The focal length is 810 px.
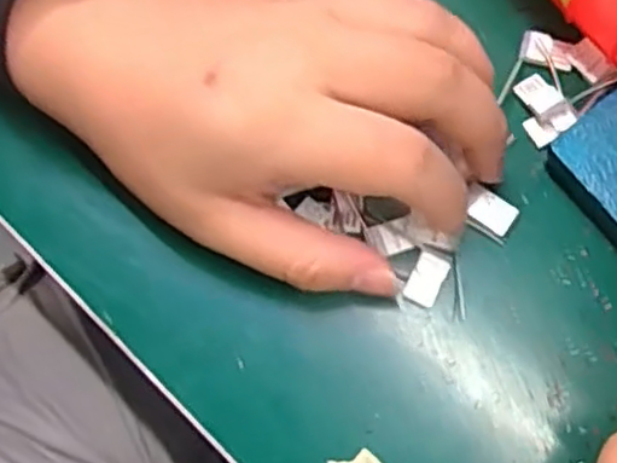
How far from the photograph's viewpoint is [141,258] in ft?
1.001

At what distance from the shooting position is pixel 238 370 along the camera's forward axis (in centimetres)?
28.7

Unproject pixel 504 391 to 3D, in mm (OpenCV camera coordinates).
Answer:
(68, 56, 275)

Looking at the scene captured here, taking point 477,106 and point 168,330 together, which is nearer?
point 477,106

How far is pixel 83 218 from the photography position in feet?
1.011

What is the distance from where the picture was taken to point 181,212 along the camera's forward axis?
0.893 ft

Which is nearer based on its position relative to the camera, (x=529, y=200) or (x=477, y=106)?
(x=477, y=106)

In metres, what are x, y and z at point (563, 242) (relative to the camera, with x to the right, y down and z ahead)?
(0.093, 0.004, 0.287)

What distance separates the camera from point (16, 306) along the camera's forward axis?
51.6 centimetres

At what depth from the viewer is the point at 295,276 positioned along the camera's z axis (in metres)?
0.269

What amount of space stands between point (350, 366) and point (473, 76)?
107mm

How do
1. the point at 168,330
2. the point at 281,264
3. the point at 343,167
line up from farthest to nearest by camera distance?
the point at 168,330, the point at 281,264, the point at 343,167

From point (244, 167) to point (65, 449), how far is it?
318 mm

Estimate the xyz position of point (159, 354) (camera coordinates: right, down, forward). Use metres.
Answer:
(-0.052, 0.044, 0.295)

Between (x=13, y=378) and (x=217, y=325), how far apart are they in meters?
0.251

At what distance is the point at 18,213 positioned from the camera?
312mm

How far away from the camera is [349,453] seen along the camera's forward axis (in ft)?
0.902

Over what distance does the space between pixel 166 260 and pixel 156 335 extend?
27 mm

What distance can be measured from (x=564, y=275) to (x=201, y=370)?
0.134 m

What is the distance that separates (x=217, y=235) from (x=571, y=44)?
0.503ft

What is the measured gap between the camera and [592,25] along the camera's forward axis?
30.7cm

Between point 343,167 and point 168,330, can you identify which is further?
point 168,330

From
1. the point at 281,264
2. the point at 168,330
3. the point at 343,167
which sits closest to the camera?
the point at 343,167
